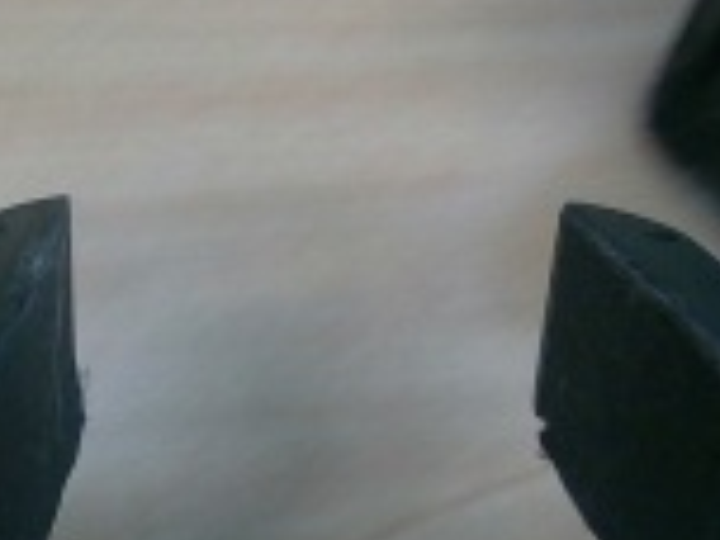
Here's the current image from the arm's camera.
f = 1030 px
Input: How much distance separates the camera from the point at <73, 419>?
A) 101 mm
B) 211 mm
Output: A
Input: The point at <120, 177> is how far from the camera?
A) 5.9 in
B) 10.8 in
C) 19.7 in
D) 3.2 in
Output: A
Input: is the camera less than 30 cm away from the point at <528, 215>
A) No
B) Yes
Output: B
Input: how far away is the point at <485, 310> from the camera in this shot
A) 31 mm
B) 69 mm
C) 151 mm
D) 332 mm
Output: C
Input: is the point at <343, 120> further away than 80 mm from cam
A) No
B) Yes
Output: B
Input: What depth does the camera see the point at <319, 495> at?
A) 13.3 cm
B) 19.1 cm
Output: A
